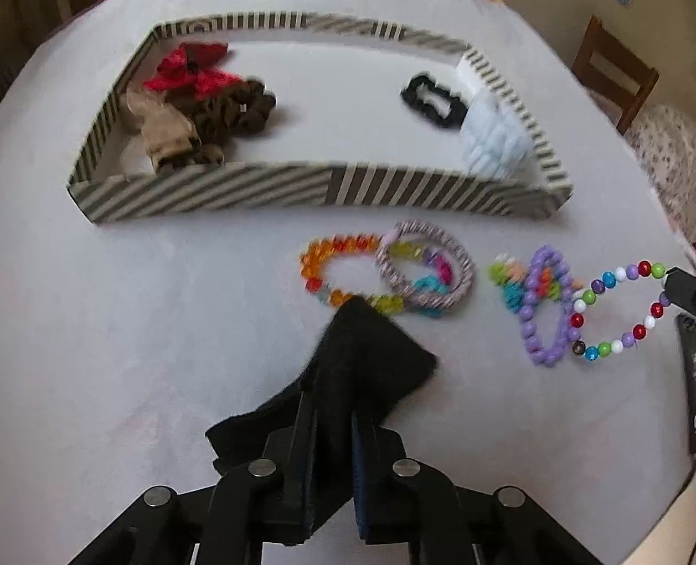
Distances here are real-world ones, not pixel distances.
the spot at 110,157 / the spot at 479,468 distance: 29 centimetres.
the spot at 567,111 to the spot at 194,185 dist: 49 centimetres.
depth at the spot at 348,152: 22 centimetres.
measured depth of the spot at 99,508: 10 centimetres.
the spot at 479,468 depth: 15 centimetres.
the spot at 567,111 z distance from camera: 37 centimetres.
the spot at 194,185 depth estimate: 16 centimetres.
